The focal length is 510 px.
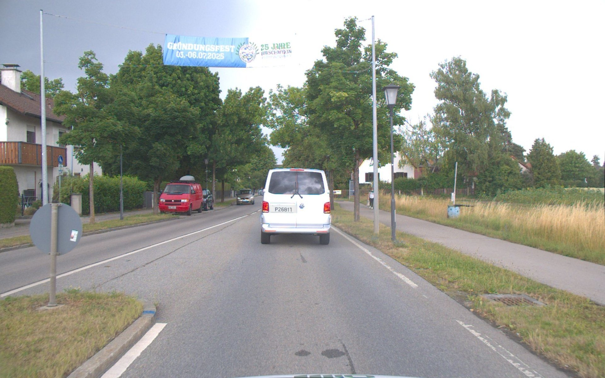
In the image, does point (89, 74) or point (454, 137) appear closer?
point (89, 74)

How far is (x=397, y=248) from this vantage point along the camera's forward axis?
41.4 feet

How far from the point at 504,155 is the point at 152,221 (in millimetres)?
50462

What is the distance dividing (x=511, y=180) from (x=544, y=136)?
8.28 metres

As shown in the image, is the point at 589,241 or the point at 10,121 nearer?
the point at 589,241

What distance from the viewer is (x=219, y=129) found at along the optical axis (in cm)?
4713

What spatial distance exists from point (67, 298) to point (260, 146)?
40.9 metres

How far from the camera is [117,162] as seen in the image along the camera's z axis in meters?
24.5

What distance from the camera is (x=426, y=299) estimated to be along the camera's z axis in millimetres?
6995

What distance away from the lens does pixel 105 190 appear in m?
29.8

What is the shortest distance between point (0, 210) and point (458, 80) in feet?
183

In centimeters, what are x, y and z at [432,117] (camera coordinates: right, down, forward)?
(1570, -823, 6412)

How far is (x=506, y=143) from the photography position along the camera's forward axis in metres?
76.4

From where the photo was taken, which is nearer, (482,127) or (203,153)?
(203,153)

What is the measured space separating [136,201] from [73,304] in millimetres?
31509

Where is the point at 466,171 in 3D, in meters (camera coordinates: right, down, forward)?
(20.02, -1.69, 64.21)

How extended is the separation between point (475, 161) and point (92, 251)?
55243mm

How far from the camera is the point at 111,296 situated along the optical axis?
6376 mm

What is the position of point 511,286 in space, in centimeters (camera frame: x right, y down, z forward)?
(315, 148, 785)

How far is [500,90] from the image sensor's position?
63109 millimetres

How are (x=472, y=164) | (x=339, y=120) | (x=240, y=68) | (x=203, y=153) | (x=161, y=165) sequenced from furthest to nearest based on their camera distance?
(x=472, y=164) > (x=203, y=153) > (x=161, y=165) > (x=339, y=120) > (x=240, y=68)

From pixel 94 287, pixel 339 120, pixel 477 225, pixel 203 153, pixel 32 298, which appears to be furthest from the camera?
pixel 203 153

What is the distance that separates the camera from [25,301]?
606cm
